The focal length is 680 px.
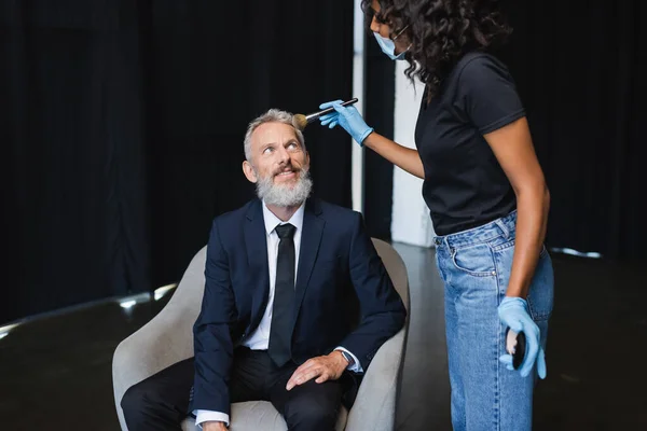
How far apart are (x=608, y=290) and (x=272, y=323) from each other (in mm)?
3261

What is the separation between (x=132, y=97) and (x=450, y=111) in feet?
9.68

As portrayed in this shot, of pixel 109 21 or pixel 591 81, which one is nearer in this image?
pixel 109 21

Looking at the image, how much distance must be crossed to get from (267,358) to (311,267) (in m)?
0.29

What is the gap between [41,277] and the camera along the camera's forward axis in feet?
12.2

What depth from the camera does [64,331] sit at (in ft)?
11.9

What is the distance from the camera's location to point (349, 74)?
5277 millimetres

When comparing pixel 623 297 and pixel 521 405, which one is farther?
pixel 623 297

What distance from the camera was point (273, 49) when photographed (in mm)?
4656

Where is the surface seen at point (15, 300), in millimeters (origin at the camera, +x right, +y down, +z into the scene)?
(-1631, 449, 3611)

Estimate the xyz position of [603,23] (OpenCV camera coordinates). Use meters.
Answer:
(2.09, -1.43, 5.08)

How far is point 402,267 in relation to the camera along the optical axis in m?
2.24

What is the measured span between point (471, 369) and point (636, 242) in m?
4.46

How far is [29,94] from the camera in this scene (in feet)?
11.4

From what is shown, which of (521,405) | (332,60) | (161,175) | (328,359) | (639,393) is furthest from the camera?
(332,60)

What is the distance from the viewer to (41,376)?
119 inches

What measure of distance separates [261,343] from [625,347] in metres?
2.23

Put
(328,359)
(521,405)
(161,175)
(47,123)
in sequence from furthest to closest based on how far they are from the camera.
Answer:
(161,175)
(47,123)
(328,359)
(521,405)

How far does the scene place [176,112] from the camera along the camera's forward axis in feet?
14.0

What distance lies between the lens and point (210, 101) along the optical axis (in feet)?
14.6

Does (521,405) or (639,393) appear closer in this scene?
(521,405)

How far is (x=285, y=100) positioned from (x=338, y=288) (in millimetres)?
3079

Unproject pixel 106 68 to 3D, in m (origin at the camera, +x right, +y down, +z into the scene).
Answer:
(-1.21, -0.82, 3.80)
